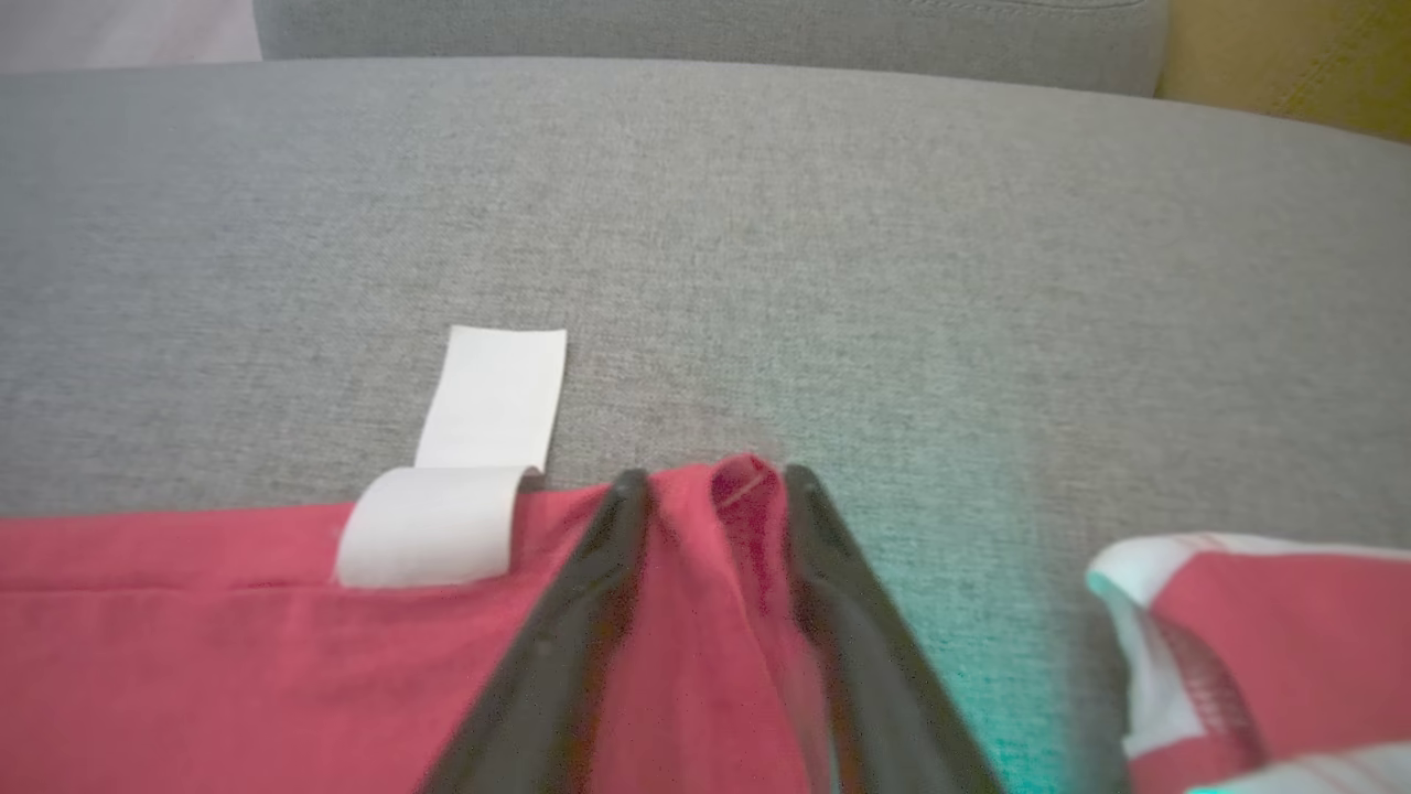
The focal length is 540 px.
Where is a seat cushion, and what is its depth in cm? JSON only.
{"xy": [1045, 42], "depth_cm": 27.6}
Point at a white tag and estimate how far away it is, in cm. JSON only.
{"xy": [428, 527], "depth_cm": 9.1}
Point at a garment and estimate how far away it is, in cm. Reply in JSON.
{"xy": [213, 674], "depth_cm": 8.7}
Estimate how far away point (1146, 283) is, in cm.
13.7
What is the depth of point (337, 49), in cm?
29.3
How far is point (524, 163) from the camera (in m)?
0.149
